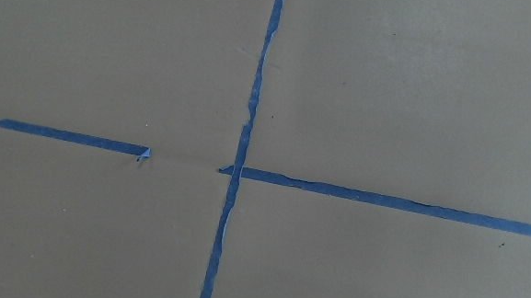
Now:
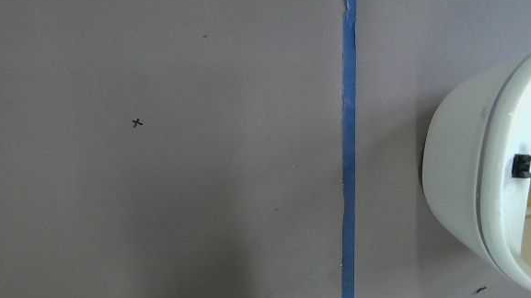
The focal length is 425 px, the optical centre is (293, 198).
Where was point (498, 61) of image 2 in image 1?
out of view
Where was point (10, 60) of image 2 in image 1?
[368, 282]
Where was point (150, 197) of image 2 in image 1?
out of view
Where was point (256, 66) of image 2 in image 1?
out of view
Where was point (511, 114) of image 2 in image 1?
out of view
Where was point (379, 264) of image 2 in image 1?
out of view
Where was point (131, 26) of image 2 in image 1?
[487, 281]
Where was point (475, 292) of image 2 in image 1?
out of view
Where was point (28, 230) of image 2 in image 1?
out of view
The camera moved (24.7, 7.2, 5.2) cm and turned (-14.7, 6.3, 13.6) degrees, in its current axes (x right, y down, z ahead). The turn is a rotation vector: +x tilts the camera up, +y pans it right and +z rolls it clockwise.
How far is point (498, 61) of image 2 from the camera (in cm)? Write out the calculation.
In image 1: out of view, so can't triangulate
Estimated depth ≈ 32.5 cm
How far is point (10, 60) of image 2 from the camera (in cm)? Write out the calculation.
In image 1: (368, 282)
Lens distortion: small
Corrected for the turn = (368, 282) rotated by (14.7, -6.3, -13.6) degrees = (324, 158)
Disparity in x = 324 - 10 = 314 px
Pixels from centre = 324 - 293 = 31 px
Depth = (focal length · move right - pixels from centre · move ahead) / disparity = (425 · 24.7 - 31 · 5.2) / 314 = (10497.5 - 161.2) / 314 = 10336.3 / 314 = 32.9 cm
